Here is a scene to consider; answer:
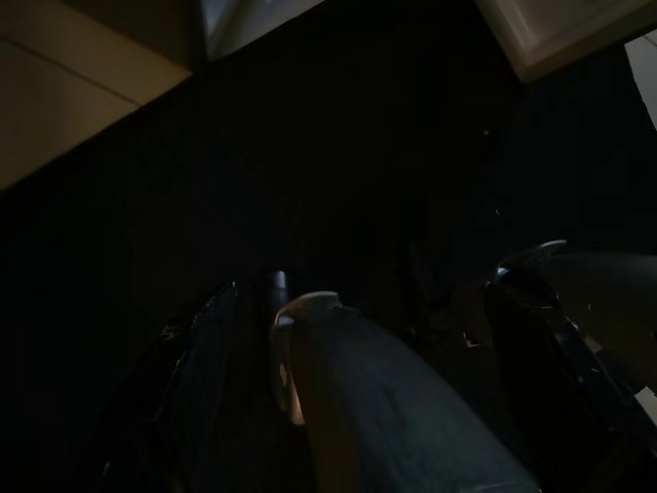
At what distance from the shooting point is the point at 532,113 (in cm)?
80.2

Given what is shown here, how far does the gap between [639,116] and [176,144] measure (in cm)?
92.5

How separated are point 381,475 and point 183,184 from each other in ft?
1.997

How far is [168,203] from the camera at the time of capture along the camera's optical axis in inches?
25.54

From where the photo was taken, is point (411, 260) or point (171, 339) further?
point (411, 260)

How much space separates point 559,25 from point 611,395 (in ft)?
2.430

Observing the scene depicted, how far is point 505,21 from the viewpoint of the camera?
2.345ft

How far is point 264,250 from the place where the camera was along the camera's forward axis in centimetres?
66.0

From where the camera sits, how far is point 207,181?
26.22 inches

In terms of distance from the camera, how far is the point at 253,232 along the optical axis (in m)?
0.671

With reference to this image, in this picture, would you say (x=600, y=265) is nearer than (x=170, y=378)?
No

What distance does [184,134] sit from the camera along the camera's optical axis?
25.60 inches

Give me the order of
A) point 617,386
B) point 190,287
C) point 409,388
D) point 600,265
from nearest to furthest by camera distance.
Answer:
point 617,386
point 409,388
point 600,265
point 190,287

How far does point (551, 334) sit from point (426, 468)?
0.070m

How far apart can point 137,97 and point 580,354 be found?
0.703 m

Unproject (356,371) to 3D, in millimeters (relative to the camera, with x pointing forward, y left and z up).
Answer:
(179, -10, -55)

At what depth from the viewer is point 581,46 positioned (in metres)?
0.630

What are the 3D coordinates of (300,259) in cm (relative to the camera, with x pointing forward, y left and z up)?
(66.5, 5.0, -2.5)

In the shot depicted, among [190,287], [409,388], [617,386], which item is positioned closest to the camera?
[617,386]

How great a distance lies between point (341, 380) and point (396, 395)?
0.088 ft

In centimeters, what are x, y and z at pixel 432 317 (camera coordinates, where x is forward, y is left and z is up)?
(56.4, -13.5, -10.0)

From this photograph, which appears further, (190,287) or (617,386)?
(190,287)

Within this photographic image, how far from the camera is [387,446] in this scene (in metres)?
0.136
